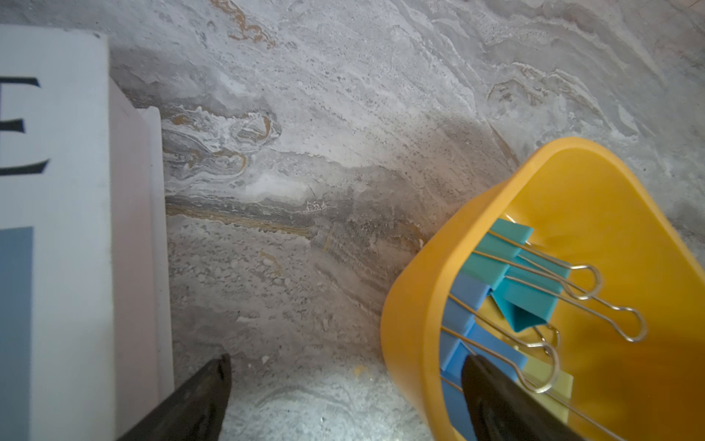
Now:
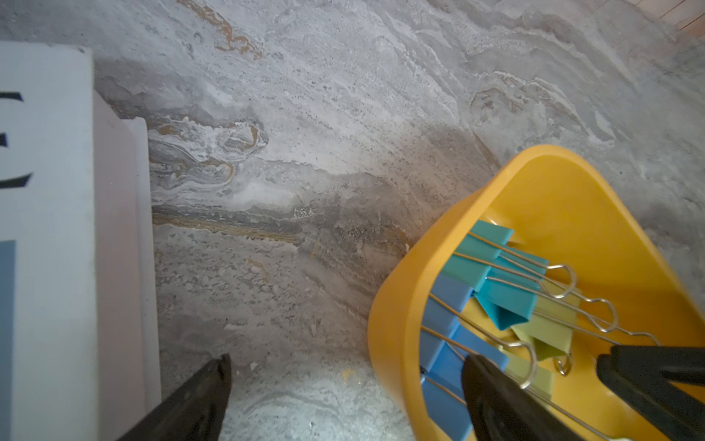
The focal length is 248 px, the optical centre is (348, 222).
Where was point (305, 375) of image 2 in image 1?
[317, 369]
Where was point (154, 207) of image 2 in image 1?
[168, 198]
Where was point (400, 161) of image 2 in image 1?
[414, 154]
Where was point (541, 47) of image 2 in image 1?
[562, 37]
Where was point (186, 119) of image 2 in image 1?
[199, 109]
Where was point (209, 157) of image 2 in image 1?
[222, 147]
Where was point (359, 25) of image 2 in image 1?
[374, 14]
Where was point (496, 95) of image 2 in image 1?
[515, 87]
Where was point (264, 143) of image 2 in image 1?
[277, 134]
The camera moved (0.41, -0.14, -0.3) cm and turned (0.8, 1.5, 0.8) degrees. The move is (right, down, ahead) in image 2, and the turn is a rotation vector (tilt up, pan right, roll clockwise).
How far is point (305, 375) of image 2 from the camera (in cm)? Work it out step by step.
In image 1: (317, 369)
Lens distortion: small, but non-square pixels can throw off triangulation
Depth ≈ 13.0 cm
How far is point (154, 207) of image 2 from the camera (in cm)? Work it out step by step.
In image 1: (168, 198)
Lens distortion: small
Without the rotation = (168, 198) rotated by (-0.8, -1.5, -0.8) degrees = (158, 204)
Shift in x = 158 − 154 = 4 px, too small to triangulate
Depth ≈ 12.4 cm
